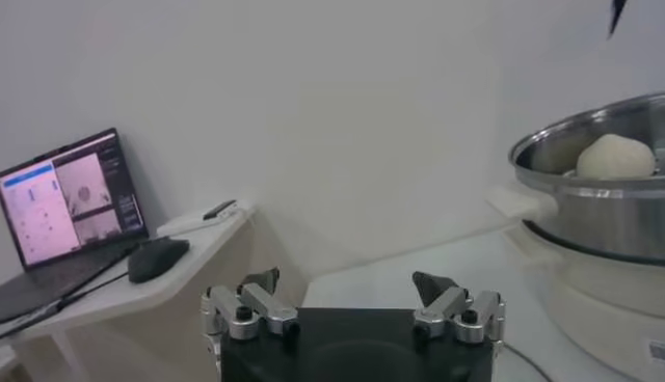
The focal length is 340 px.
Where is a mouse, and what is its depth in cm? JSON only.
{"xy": [159, 258], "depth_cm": 49.1}
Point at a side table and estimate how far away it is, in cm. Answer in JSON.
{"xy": [99, 295], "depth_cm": 48.6}
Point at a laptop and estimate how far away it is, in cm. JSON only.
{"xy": [72, 203], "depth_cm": 76.3}
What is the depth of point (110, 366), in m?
0.937
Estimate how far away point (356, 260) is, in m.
0.751
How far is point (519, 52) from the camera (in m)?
0.607
